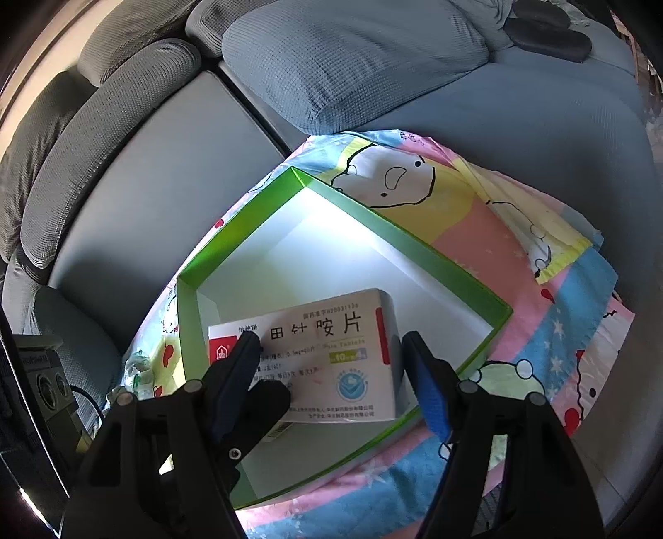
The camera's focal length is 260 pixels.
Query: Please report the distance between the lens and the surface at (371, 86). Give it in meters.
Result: 0.347 meters
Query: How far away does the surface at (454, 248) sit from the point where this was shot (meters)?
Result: 0.203 meters
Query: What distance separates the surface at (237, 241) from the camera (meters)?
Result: 0.276 meters
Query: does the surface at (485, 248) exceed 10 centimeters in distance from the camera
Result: yes
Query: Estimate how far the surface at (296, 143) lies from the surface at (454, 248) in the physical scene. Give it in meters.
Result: 0.479 meters
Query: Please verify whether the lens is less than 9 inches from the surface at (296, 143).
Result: no
